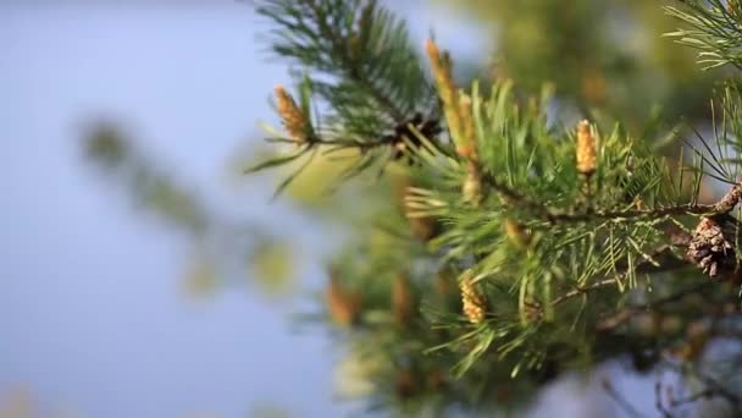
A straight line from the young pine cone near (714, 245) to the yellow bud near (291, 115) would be 27.1 cm long.
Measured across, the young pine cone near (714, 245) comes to 3.2 cm.
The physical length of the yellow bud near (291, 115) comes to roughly 3.8 cm.
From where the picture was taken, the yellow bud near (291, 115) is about 89.1 cm away.
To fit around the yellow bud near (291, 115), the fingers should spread 1.3 cm.
